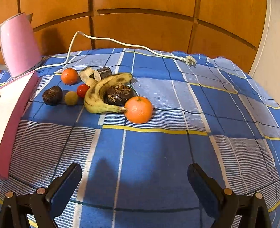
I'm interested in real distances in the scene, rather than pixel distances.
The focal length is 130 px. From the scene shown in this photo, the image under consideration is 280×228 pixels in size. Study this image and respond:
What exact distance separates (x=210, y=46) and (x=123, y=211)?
23.44 inches

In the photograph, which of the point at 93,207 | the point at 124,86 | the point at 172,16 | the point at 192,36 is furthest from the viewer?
the point at 192,36

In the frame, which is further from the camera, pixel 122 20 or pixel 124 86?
pixel 122 20

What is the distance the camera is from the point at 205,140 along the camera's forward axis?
17.5 centimetres

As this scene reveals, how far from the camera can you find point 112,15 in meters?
0.36

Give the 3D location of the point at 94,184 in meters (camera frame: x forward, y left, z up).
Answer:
(0.117, 0.049, -0.075)

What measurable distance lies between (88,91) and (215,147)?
22.2cm

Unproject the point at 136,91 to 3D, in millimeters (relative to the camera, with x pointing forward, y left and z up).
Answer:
(248, 7, 43)

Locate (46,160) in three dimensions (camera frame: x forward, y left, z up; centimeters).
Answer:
(12.7, 12.1, -5.7)

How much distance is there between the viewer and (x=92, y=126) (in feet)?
0.59

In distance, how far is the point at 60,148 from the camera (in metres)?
0.14

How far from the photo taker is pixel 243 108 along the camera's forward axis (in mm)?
254

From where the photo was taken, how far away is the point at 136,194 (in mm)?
115

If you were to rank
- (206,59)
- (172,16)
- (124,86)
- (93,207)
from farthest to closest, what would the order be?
(206,59), (172,16), (124,86), (93,207)

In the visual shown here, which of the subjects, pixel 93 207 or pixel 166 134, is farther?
pixel 166 134

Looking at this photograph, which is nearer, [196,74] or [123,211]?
[123,211]

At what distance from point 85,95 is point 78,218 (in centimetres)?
19.1

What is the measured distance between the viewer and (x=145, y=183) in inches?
4.90

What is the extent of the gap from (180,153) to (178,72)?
24.5 cm

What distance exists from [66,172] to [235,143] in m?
0.24

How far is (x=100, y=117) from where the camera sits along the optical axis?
19.5 cm

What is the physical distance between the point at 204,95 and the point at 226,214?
263 millimetres

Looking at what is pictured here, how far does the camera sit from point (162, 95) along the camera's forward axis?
0.25m
